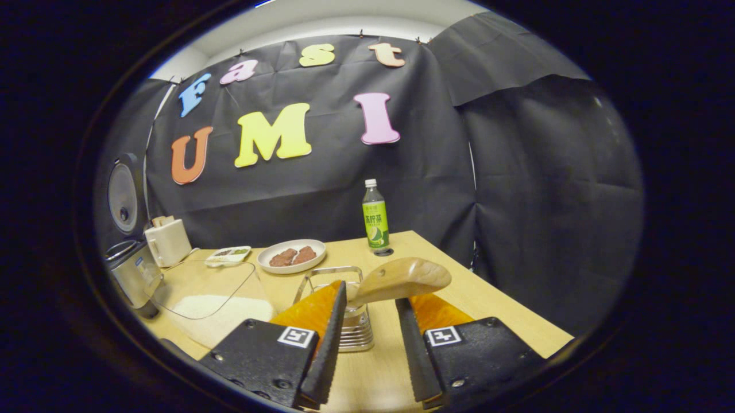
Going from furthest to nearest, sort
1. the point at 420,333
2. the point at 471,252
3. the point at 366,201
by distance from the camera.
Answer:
1. the point at 471,252
2. the point at 366,201
3. the point at 420,333

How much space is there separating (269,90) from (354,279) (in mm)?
965

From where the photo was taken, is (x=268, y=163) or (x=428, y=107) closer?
(x=268, y=163)

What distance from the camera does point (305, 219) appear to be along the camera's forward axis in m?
0.699

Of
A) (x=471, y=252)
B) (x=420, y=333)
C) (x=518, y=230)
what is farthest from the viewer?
(x=471, y=252)

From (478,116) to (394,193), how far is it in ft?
1.940

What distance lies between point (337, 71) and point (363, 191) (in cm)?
72.0

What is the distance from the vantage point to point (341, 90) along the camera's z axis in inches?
26.80

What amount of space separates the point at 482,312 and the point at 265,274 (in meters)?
0.455

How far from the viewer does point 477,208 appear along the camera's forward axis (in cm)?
78.7

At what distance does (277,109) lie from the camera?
0.643 m

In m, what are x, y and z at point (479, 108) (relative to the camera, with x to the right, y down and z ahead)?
(0.519, -0.532, 0.615)

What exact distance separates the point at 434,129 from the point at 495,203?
0.473 metres

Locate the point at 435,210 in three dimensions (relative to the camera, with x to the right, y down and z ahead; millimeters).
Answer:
(302, 4, 783)

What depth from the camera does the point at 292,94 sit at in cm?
64.8

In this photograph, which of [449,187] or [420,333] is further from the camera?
[449,187]

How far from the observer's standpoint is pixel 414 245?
1.633 feet

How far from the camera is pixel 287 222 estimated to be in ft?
2.246

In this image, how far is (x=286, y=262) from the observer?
42.5cm

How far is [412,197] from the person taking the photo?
2.508ft

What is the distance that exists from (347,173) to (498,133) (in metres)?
0.685

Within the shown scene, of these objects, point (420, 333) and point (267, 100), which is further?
point (267, 100)

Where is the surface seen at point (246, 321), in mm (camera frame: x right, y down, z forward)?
(-61, 64, 62)
